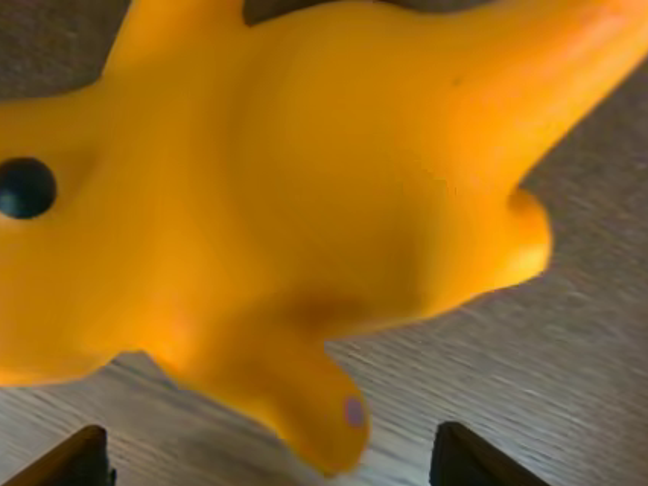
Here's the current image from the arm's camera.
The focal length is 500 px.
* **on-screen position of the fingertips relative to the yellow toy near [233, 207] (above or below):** below
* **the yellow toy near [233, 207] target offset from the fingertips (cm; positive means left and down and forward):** 0.7, -4.5, 1.1
